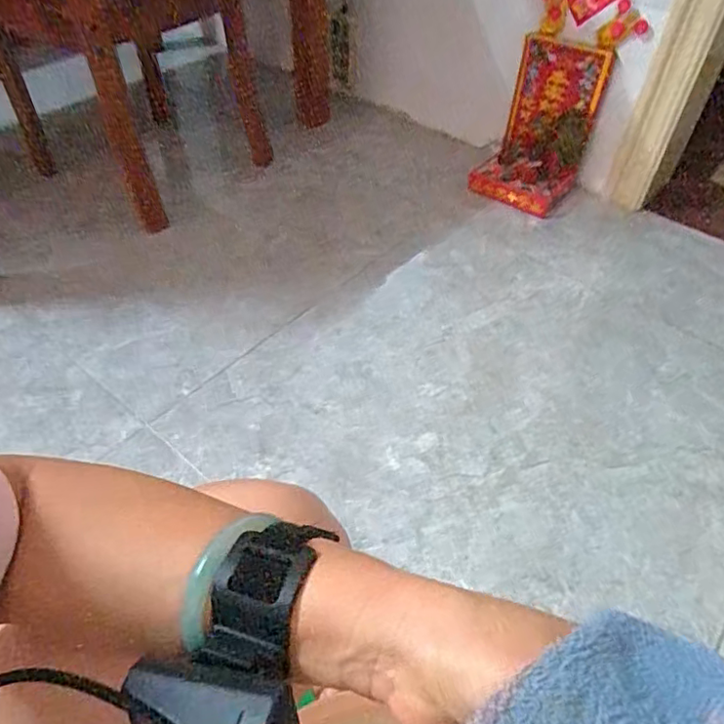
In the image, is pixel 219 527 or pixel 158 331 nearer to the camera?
pixel 219 527

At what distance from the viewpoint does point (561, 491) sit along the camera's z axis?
2.819 ft

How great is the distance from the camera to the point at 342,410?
3.091 ft

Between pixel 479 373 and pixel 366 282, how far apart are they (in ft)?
1.015

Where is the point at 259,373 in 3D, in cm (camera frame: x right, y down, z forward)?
(-18.0, 2.0, 100.4)

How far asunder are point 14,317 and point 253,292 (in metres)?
0.435

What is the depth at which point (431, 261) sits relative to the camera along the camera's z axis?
122.1cm

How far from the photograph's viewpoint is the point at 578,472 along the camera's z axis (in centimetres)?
88.0

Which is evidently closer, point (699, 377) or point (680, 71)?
point (699, 377)

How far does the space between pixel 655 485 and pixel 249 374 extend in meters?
0.675

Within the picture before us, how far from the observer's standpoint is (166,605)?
24.2 cm

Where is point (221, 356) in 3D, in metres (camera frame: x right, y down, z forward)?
(-0.245, -0.009, 1.005)

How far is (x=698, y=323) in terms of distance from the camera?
1.149 meters

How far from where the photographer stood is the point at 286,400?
0.951 m

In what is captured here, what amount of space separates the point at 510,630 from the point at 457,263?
42.45 inches

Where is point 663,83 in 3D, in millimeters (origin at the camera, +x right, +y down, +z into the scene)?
(649, -598, 1232)

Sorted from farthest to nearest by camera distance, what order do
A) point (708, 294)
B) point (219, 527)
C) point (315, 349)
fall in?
1. point (708, 294)
2. point (315, 349)
3. point (219, 527)

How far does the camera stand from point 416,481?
2.823 feet

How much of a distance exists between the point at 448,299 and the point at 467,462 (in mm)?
379

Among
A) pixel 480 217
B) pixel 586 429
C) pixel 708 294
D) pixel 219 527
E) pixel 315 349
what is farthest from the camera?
pixel 480 217

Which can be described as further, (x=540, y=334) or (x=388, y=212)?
(x=388, y=212)

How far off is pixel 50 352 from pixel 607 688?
3.483 feet

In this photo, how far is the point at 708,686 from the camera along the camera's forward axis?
18.5 centimetres
